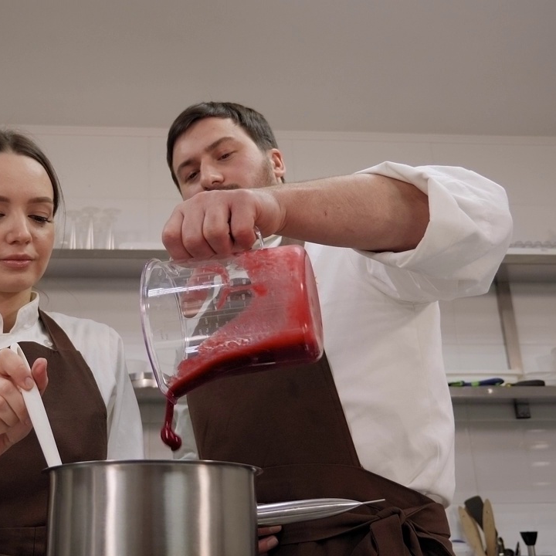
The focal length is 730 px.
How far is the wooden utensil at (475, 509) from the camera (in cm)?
258.6
